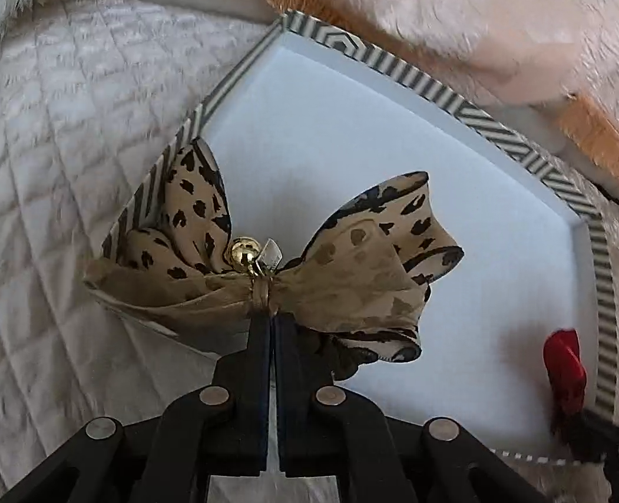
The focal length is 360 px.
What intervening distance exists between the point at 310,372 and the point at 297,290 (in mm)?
39

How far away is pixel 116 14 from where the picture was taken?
23.6cm

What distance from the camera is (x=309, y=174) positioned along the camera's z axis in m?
0.20

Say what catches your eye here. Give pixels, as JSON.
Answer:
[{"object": "spotted bow", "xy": [273, 272]}]

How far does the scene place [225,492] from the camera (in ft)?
0.41

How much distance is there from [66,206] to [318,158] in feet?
0.47

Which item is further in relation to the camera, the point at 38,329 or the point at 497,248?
the point at 497,248

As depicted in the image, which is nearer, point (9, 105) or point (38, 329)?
point (38, 329)

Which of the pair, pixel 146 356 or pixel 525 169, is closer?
pixel 146 356

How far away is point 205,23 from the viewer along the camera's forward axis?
0.862 ft

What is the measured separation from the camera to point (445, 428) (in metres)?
0.07

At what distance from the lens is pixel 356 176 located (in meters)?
0.21

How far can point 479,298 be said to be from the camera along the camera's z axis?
20.9cm

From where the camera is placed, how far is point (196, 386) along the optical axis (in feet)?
0.47

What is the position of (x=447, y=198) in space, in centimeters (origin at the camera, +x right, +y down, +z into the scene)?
(9.5, -3.5, 23.3)

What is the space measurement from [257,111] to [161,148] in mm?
64

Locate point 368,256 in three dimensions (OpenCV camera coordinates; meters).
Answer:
(0.021, 0.002, 0.127)

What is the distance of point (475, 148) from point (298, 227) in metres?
0.17
